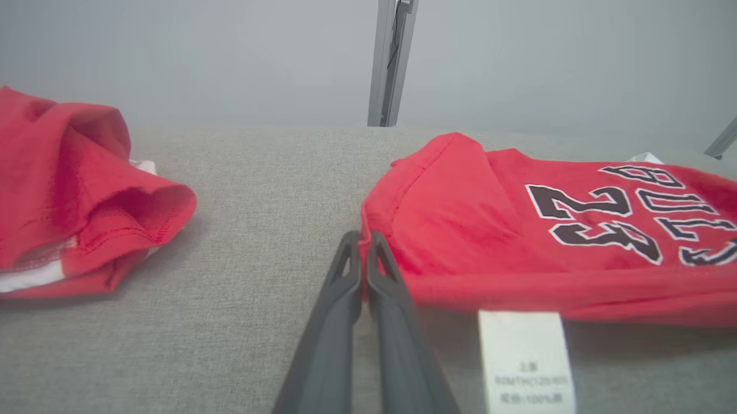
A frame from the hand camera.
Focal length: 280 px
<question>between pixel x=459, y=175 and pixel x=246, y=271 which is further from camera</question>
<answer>Pixel x=459, y=175.</answer>
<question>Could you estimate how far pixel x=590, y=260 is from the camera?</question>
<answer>About 17.5 centimeters.</answer>
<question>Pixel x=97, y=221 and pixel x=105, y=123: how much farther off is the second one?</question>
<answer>About 3.2 centimeters.</answer>
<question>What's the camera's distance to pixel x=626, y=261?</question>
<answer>About 17.4 centimeters.</answer>
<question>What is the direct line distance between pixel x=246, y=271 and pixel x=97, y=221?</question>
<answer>About 8.4 centimeters.</answer>
